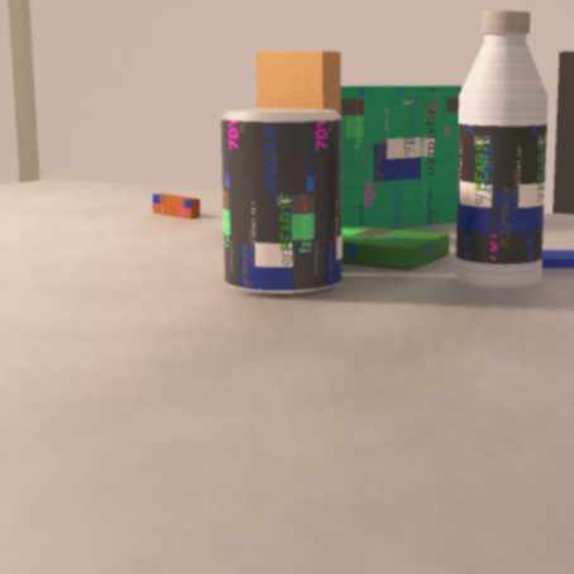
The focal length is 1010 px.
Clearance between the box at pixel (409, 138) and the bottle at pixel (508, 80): 0.177 metres
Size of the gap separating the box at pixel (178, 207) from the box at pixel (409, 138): 0.128 metres
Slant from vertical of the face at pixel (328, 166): 0°
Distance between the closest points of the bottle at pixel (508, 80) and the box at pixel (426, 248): 0.033 metres
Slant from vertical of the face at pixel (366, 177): 0°
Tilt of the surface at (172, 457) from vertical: 90°
